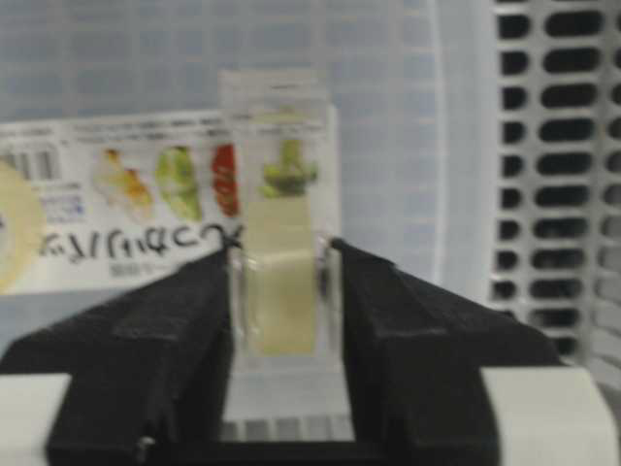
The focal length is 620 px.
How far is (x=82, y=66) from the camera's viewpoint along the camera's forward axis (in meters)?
0.254

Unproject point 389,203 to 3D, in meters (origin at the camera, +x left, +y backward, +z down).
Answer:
(-0.039, -0.268, -0.011)

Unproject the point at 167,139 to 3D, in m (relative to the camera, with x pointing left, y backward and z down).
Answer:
(0.039, -0.181, -0.026)

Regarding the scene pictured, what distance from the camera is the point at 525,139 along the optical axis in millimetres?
262

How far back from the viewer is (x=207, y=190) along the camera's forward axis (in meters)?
0.186

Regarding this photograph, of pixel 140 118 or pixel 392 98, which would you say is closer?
pixel 140 118

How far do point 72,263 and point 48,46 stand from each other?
0.361 feet

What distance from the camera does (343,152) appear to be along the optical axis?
0.264 metres

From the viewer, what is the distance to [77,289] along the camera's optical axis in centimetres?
19.4

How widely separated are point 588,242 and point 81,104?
228mm

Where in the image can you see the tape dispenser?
(280, 281)

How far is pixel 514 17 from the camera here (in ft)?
0.830

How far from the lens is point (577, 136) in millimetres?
268

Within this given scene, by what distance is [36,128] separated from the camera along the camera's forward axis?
0.180 meters

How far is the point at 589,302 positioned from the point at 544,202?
0.053 m

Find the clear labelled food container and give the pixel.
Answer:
[388, 125]

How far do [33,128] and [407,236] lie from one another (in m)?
0.158

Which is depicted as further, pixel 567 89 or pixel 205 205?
pixel 567 89

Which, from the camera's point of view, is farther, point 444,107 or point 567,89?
point 567,89
